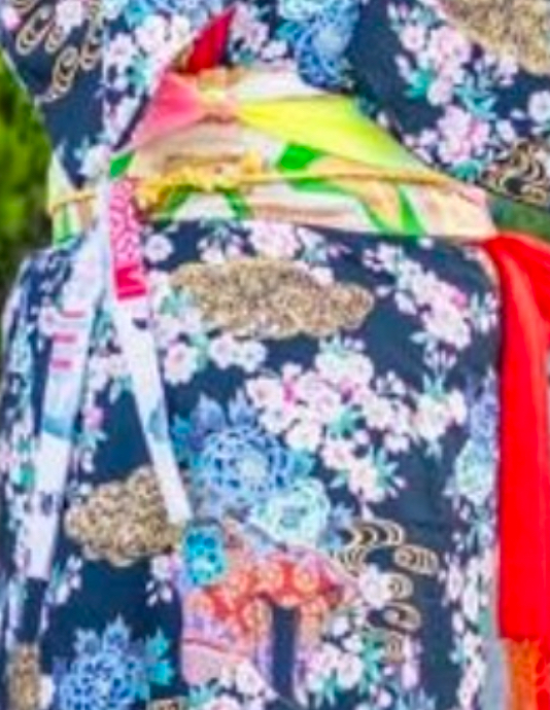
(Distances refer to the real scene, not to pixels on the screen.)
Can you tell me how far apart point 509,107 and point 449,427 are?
39 cm

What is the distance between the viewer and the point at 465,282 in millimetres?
6158

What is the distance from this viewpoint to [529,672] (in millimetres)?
6411

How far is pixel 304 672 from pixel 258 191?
22.5 inches

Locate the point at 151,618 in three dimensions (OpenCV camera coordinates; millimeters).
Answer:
(-139, 299, 5974)

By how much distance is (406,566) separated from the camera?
19.7ft

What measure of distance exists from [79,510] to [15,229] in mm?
7578

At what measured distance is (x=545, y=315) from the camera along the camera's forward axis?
6287mm

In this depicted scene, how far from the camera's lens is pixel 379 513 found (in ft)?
19.6

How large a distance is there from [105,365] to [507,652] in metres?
0.70

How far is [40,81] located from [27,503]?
0.50 m

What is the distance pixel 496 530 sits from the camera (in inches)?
247

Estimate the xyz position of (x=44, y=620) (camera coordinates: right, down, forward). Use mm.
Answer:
(-262, 303, 6020)

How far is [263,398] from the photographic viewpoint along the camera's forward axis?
5.98 metres

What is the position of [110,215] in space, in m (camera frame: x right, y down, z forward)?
(-0.19, -0.16, 6.08)

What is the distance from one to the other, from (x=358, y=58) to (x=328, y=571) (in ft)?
2.01

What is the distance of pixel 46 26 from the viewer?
6.17 m

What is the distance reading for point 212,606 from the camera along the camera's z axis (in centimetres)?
593
